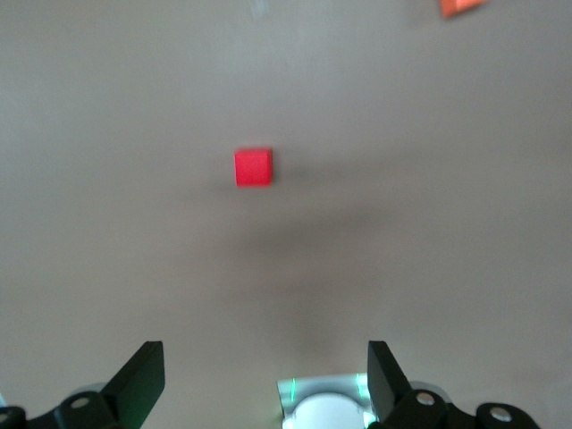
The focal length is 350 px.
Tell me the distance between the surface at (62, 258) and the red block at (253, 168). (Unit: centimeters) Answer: 39.3cm
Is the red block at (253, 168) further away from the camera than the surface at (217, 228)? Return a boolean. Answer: false
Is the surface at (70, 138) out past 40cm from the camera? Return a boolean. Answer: true
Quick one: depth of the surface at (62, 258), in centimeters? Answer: 59.8cm
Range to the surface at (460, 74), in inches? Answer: 18.6in
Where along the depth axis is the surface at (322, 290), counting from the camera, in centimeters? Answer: 59.4cm
